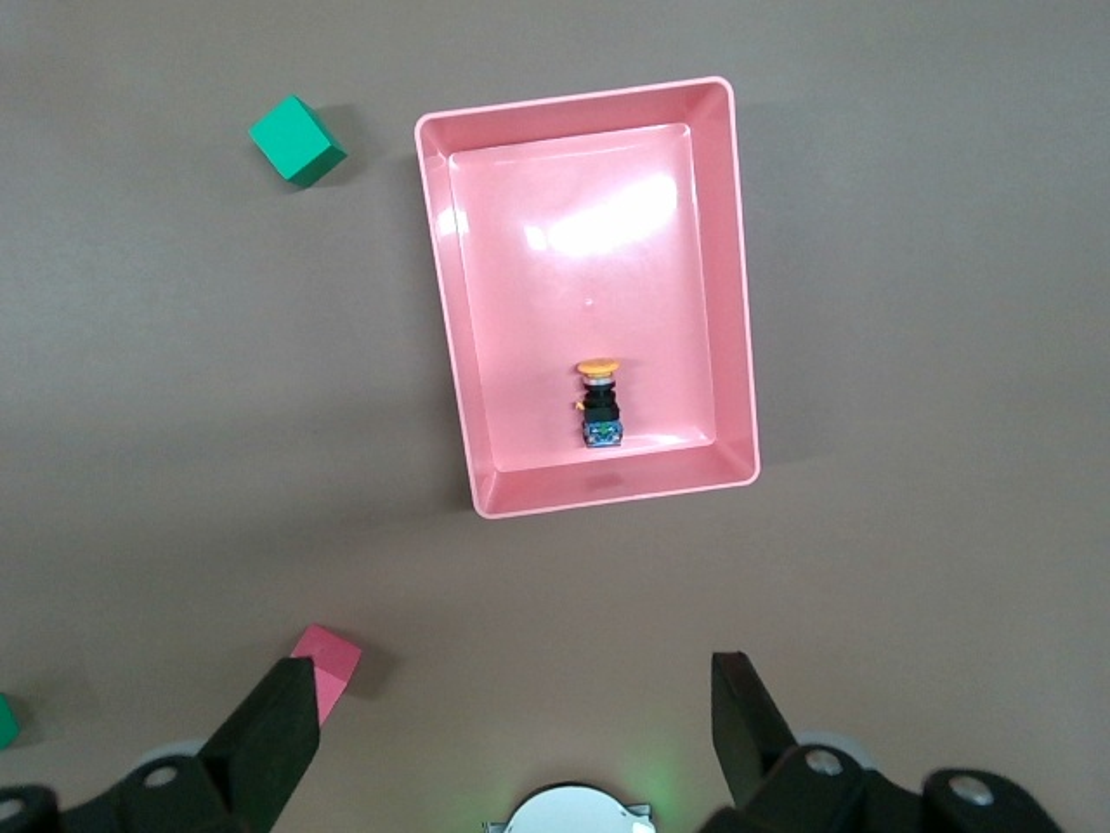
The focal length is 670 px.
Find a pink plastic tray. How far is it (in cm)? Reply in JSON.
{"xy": [583, 212], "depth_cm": 60.4}
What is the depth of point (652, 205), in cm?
60.4
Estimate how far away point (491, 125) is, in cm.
53.3
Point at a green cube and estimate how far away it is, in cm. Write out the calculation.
Position in the image: (290, 134)
Edges: (273, 162), (322, 123)
Span in pixels = sqrt((322 - 273)^2 + (162 - 123)^2) = 63 px
Physical span ≈ 5.1 cm
Depth = focal length * physical span / span in pixels = 670 * 5.1 / 63 = 54.2 cm
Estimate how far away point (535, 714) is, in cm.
71.6
